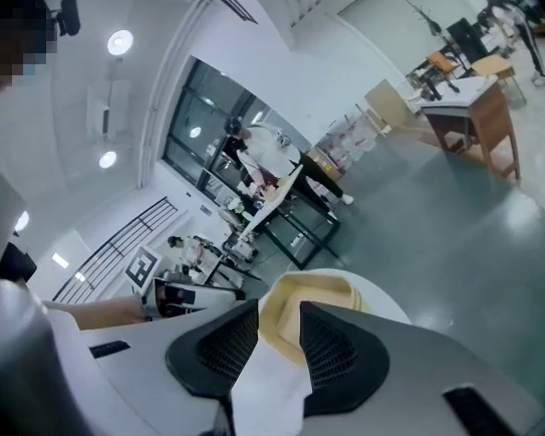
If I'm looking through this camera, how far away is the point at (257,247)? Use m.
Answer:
Approximately 3.800m.
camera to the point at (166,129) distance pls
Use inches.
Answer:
Approximately 147.1in.
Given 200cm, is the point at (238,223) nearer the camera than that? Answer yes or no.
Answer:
No.
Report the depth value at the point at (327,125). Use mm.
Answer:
Approximately 2561mm.
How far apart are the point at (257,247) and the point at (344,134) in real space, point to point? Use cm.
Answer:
Approximately 310.4cm.
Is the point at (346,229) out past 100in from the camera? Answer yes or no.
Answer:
No.
